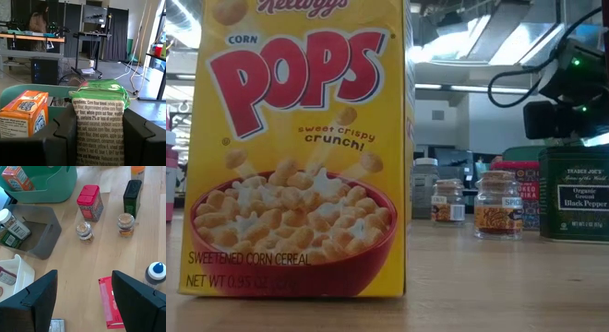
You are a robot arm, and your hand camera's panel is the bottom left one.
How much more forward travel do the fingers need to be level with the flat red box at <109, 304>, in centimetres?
The forward distance from the fingertips along the gripper's axis to the flat red box at <109, 304> is 8.1 centimetres.
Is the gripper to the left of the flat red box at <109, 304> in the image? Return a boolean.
True
